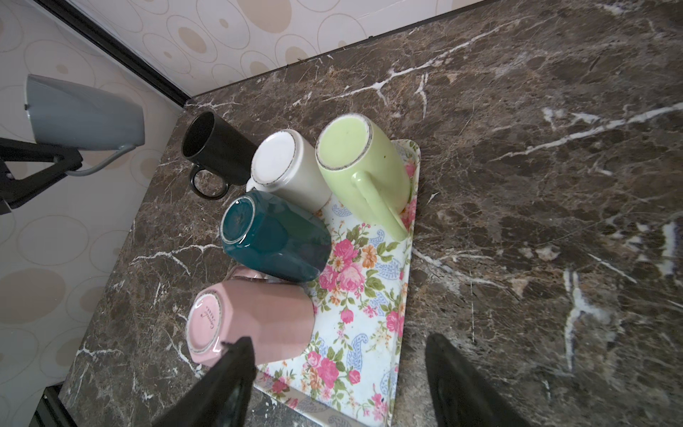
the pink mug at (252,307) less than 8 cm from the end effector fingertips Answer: No.
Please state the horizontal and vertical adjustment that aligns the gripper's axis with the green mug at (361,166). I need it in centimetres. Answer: right by 2.0 / up by 2.8
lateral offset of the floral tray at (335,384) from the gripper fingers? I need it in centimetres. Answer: left by 0.4
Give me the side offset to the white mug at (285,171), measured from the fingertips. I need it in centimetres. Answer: left by 5.9
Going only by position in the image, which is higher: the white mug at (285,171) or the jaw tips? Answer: The white mug at (285,171).
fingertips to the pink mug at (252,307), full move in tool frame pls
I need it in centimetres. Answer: left by 7.8 / down by 8.2 / forward by 9.6
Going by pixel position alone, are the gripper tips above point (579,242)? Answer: No.
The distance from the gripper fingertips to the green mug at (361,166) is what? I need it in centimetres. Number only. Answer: 13.9
